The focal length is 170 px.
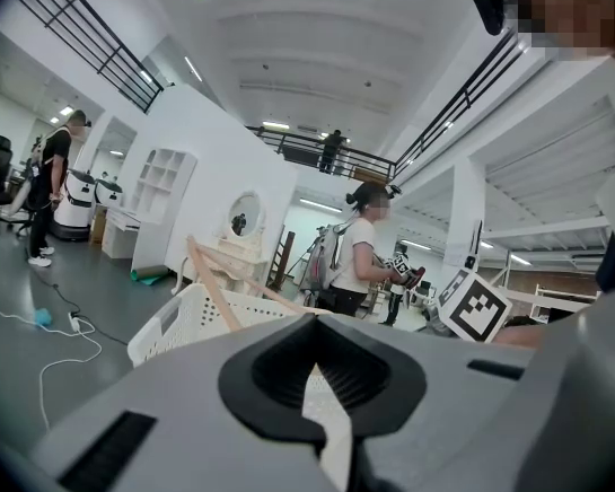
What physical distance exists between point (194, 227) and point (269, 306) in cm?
253.5

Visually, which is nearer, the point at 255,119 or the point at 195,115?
the point at 195,115

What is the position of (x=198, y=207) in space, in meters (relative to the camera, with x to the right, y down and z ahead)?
(-1.671, -0.569, 2.319)

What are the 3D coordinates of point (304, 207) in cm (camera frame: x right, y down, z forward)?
(-10.4, -113.3, 485.9)

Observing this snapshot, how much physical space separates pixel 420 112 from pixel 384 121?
190.2 cm

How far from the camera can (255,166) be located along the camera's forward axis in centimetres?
231.4

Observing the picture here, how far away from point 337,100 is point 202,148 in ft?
15.69

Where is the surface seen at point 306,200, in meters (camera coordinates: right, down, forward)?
(-0.038, -1.284, 4.663)

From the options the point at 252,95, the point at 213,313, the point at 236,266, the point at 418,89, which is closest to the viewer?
the point at 213,313

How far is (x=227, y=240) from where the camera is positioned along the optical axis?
221.5 cm

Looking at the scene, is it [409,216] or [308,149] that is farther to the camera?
[308,149]

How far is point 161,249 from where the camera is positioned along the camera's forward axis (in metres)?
2.22

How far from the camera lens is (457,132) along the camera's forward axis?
1.19 m

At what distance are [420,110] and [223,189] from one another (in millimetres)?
4821

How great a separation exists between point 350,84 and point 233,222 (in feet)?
17.02

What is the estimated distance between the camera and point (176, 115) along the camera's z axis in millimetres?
2283

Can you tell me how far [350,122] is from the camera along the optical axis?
209.98 inches

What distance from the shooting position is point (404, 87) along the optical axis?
10.390 feet

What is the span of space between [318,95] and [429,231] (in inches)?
226.98

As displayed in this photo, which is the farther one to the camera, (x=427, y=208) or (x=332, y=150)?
(x=332, y=150)

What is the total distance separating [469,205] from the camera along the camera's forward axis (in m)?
1.16

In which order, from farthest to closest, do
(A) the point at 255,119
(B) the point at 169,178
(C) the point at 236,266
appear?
(A) the point at 255,119, (B) the point at 169,178, (C) the point at 236,266

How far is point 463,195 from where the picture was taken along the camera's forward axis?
123.2 centimetres
